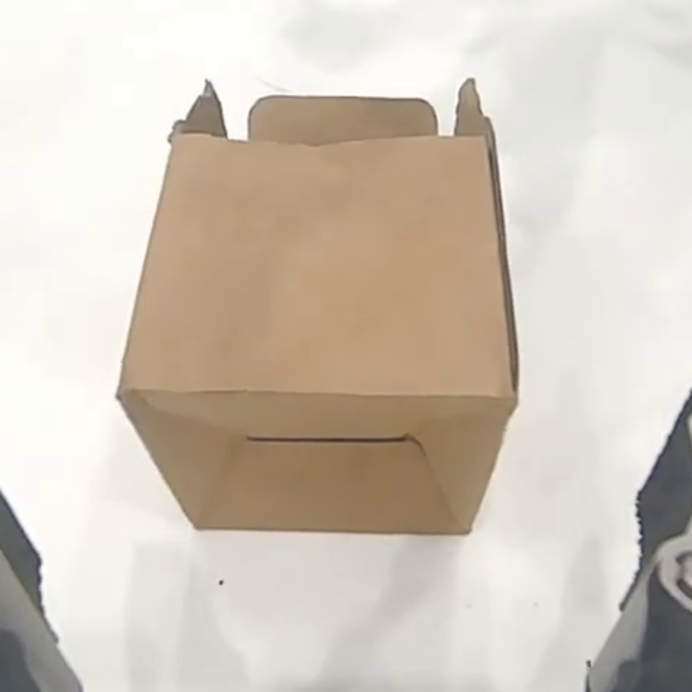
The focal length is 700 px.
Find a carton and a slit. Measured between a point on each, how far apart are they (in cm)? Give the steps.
Carton: pixel (328, 299), depth ≈ 14.2 cm
Slit: pixel (331, 439), depth ≈ 15.1 cm
Difference in the image plane ≈ 3.0 cm
Depth difference = 15.1 − 14.2 = 0.9 cm
Total distance = √(difference in the image plane² + depth difference²) = √(3.0² + 0.9²) = 3.1 cm
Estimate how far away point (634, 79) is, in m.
0.31
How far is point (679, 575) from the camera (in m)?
0.08
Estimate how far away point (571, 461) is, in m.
0.21
